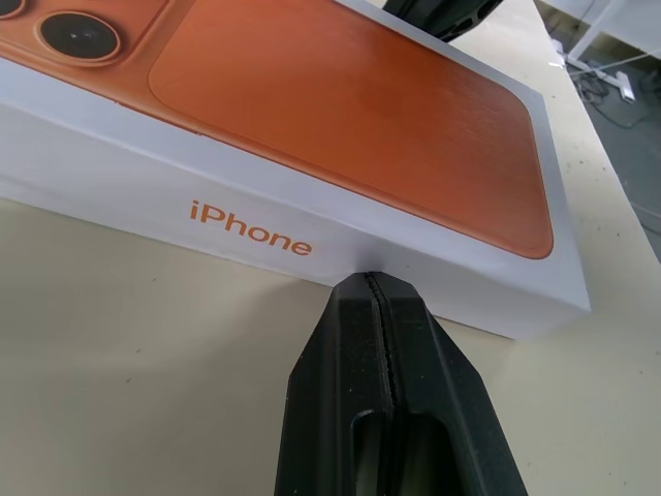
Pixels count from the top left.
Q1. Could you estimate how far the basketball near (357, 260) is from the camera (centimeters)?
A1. no basketball visible

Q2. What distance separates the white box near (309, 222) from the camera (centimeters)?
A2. approx. 8.8cm

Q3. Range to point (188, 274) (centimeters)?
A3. approx. 10.8cm

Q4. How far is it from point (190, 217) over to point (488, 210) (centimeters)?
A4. approx. 7.4cm

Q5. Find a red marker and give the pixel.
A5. not in view

